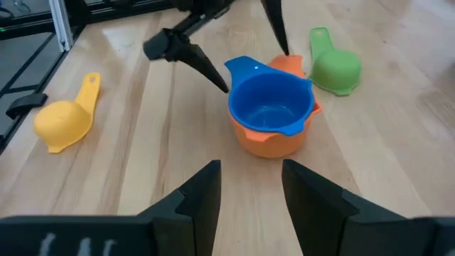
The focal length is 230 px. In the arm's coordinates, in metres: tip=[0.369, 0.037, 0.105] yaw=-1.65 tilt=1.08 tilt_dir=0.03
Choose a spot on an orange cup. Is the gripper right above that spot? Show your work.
Orange cup: at (272, 142)
Where the gripper would land: (265, 236)
Error right in the image ~ 0.015 m
Error up in the image ~ 0.064 m
Image right, in the arm's axes = (cos(yaw), sin(yaw)) = (cos(-1.65), sin(-1.65)) = (-0.079, -0.997)
Image up, in the arm's axes = (-sin(yaw), cos(yaw)) = (0.997, -0.079)
Move = error right * image right + error up * image up = 0.015 * (-0.079, -0.997) + 0.064 * (0.997, -0.079) = (0.063, -0.020) m
New position = tip + move = (0.369, 0.037) + (0.063, -0.020) = (0.432, 0.017) m
Length of the move = sqrt(0.063**2 + (-0.020)**2) = 0.066 m
Lined up (within 0.02 m)? 0.066 >= 0.02, so no
